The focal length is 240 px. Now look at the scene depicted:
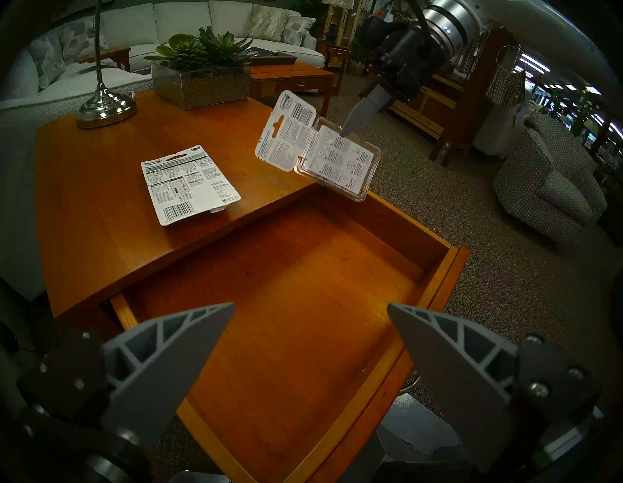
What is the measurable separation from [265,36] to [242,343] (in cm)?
349.8

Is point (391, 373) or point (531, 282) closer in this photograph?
point (391, 373)

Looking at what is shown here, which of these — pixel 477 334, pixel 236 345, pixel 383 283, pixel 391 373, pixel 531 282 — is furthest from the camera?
pixel 531 282

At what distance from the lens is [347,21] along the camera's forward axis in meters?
3.574

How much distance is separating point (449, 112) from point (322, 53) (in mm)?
1754

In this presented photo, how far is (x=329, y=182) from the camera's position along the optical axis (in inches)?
13.51

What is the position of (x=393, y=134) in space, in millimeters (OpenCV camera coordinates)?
(889, -1154, 2436)

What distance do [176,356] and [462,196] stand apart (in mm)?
2185

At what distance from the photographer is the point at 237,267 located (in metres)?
0.380

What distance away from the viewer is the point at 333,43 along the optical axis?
2874mm

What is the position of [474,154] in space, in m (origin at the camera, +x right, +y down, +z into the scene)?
(1.997, -1.068, 2.637)

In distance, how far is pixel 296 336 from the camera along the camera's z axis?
324mm

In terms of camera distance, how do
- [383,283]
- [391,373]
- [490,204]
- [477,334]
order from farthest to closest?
1. [490,204]
2. [383,283]
3. [391,373]
4. [477,334]

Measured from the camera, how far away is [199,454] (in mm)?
537

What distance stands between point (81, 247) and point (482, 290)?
4.968 feet

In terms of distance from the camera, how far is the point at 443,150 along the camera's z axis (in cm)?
208.1

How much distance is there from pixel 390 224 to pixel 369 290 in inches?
5.68

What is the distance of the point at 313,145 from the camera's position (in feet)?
1.080

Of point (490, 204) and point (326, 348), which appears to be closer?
point (326, 348)

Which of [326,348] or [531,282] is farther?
[531,282]

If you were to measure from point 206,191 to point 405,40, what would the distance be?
0.312m

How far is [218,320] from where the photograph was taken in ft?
0.318

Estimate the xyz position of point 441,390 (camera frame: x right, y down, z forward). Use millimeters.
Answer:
(44, 49, 71)
